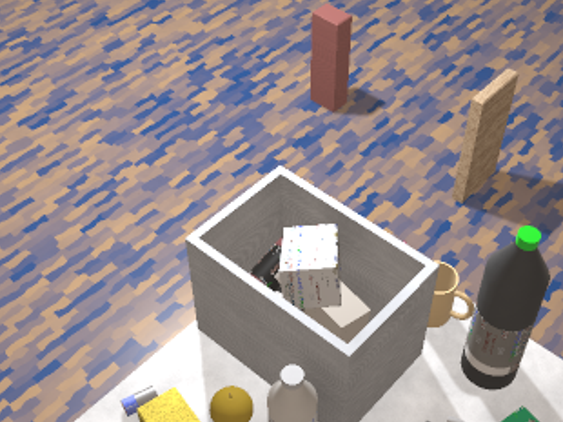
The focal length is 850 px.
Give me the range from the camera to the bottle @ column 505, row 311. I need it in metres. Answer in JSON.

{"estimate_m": 1.14}

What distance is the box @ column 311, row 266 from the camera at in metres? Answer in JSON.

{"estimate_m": 1.16}

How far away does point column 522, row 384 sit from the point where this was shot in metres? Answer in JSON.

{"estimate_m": 1.29}

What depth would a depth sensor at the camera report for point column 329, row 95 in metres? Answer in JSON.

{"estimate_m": 2.78}

